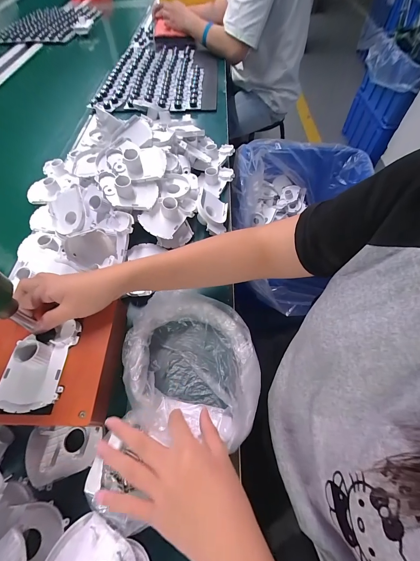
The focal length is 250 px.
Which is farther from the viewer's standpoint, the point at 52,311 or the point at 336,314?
the point at 52,311

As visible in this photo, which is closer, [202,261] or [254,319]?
[202,261]

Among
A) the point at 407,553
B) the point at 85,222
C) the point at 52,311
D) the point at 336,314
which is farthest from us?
the point at 85,222

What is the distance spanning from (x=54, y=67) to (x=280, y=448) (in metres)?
1.515

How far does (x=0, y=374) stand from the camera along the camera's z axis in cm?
27.9

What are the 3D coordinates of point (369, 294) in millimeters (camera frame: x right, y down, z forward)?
(147, 13, 234)

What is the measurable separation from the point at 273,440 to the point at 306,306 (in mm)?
371

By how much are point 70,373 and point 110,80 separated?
2.883ft

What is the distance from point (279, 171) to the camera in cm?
88.5

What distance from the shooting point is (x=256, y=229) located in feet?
1.156

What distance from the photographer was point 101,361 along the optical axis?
0.301m

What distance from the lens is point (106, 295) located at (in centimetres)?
30.4

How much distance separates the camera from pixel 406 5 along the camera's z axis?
1.077m

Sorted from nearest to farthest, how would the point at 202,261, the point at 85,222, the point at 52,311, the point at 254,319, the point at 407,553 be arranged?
1. the point at 407,553
2. the point at 52,311
3. the point at 202,261
4. the point at 85,222
5. the point at 254,319

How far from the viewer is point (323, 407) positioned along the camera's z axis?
0.267 m

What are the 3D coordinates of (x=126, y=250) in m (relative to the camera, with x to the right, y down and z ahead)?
(-0.139, -0.050, 0.416)

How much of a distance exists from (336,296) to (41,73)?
4.866 ft

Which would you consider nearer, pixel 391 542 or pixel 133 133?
pixel 391 542

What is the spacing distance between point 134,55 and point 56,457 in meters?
1.157

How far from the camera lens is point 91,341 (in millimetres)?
305

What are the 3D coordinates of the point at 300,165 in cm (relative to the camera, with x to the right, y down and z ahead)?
(30.9, -39.6, 86.6)

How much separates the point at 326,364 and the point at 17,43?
153.1cm

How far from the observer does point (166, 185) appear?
0.459 m
